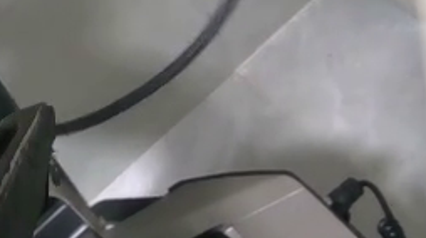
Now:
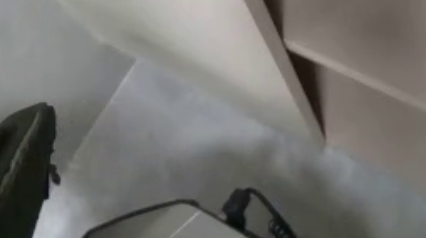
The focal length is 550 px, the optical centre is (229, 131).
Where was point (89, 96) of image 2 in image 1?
out of view
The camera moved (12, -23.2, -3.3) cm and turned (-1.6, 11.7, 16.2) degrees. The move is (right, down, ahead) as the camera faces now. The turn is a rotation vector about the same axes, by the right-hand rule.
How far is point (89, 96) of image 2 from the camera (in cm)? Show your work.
Match in image 1: out of view, so can't triangulate
Depth by eye ≈ 96.7 cm
